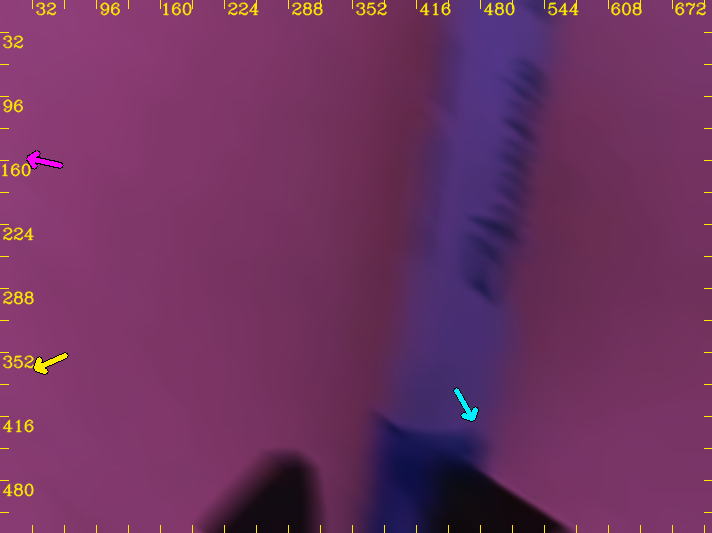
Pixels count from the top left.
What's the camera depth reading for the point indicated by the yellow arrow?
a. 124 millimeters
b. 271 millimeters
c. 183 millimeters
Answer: a
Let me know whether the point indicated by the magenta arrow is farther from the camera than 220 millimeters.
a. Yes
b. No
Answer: b
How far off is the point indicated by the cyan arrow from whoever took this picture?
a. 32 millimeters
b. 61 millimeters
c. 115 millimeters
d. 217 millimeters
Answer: c
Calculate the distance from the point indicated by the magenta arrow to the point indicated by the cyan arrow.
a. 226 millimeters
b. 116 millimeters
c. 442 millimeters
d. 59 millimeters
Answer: d
